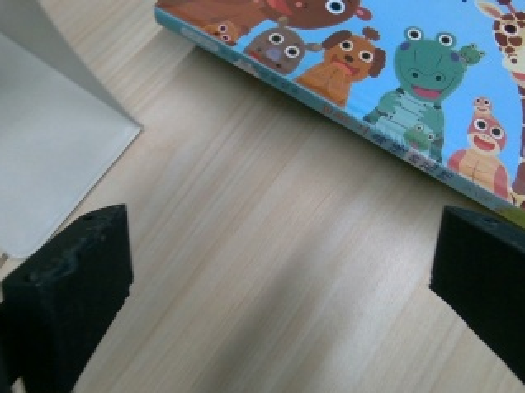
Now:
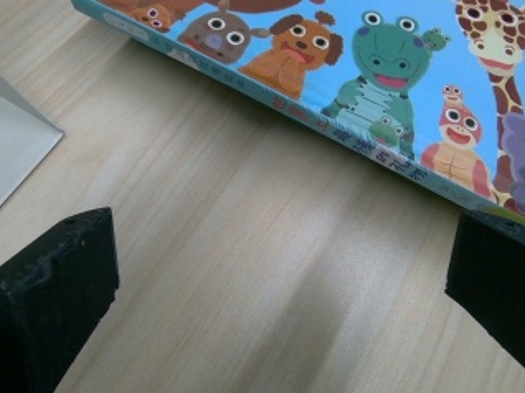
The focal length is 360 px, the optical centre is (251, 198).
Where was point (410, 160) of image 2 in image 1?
[438, 163]
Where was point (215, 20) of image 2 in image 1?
[275, 35]
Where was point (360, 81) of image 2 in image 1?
[399, 92]
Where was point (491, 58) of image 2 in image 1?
[522, 72]
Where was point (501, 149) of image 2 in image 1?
[522, 156]
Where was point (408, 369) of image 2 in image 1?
[426, 341]
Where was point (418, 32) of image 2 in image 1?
[455, 47]
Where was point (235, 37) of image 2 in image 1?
[292, 50]
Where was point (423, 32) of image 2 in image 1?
[460, 47]
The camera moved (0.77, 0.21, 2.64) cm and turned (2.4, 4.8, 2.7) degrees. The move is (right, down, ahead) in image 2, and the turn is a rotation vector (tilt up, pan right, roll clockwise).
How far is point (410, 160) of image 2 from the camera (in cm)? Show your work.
In image 1: (438, 163)
Lens distortion: small
Without the rotation = (438, 163) rotated by (-2.4, -4.8, -2.7) degrees = (399, 172)
Shift in y = 172 - 160 = 12 px
Pixels from centre = 172 - 198 = -26 px
Depth = (focal length * move down - pixels from centre * move ahead) / shift = (360 * 0.21 - (-26) * 2.64) / 12 = (75.6 - (-68.64)) / 12 = 144.24 / 12 = 12.0 cm
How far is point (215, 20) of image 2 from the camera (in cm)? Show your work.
In image 1: (275, 35)
Lens distortion: small
Without the rotation = (275, 35) rotated by (-2.4, -4.8, -2.7) degrees = (237, 53)
Shift in y = 53 - 20 = 33 px
Pixels from centre = 53 - 198 = -145 px
Depth = (focal length * move down - pixels from centre * move ahead) / shift = (360 * 0.21 - (-145) * 2.64) / 33 = (75.6 - (-382.8)) / 33 = 458.4 / 33 = 13.9 cm
